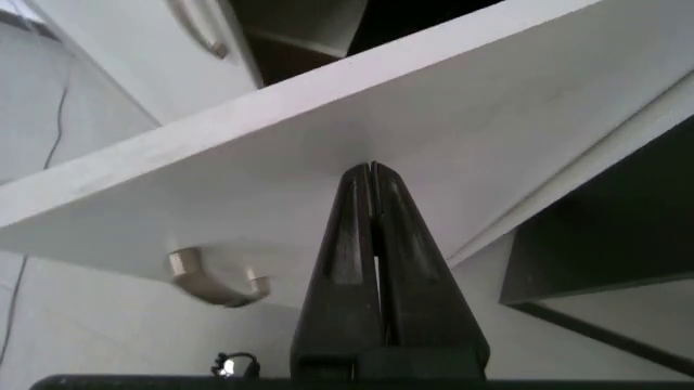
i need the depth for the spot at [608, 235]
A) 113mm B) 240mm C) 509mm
C)

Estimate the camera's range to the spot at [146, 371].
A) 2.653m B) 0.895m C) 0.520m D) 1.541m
B)

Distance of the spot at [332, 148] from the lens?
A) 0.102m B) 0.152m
B)

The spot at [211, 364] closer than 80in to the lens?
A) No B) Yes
B)

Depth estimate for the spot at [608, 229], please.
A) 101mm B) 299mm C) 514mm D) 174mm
C)

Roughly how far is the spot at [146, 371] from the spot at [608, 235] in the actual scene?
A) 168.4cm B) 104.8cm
B)

